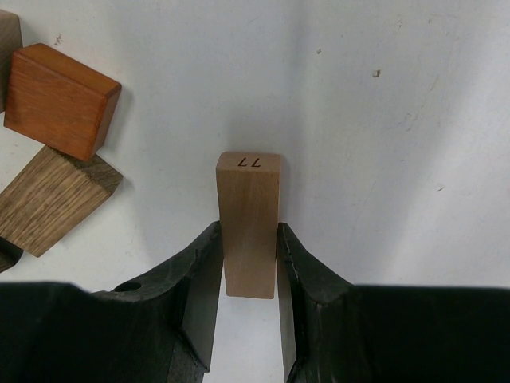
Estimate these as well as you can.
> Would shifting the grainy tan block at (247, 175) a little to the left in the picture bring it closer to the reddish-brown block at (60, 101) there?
yes
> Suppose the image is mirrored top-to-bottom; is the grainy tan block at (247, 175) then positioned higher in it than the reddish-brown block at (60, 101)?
yes
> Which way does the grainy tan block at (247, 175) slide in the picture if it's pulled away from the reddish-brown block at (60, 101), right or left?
right
